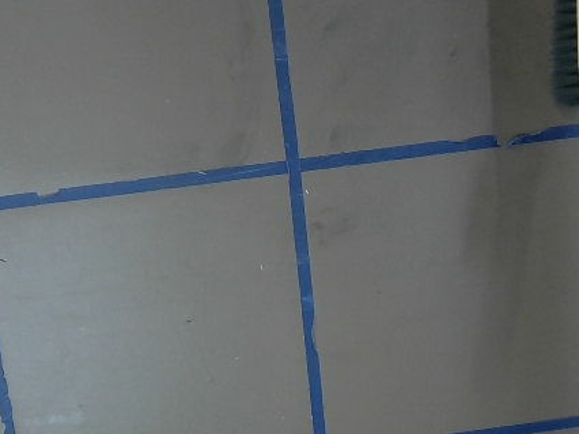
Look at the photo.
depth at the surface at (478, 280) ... 19.7 in
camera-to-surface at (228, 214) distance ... 18.6 in
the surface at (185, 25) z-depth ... 17.5 in
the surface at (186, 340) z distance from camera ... 19.2 in
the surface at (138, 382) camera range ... 19.3 in
